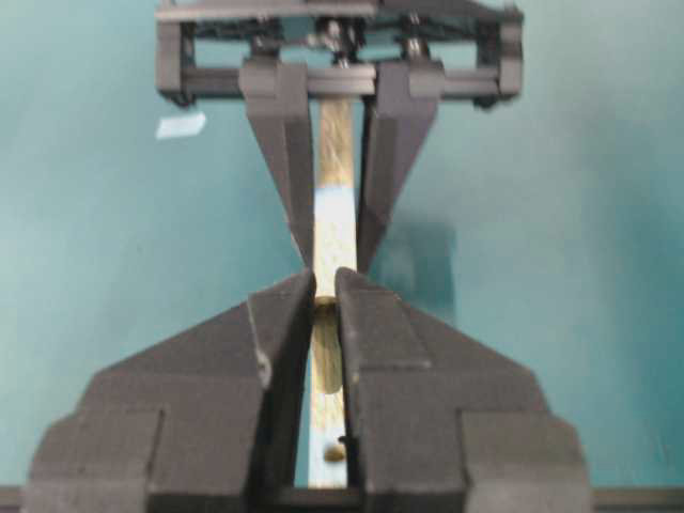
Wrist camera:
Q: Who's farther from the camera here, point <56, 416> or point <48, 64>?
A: point <48, 64>
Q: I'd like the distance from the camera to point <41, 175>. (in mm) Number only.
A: 387
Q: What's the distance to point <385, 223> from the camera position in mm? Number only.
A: 310
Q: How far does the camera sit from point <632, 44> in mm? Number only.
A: 470
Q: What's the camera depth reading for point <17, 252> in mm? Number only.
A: 343
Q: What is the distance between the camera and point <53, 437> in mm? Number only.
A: 73
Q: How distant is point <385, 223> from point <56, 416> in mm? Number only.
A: 158
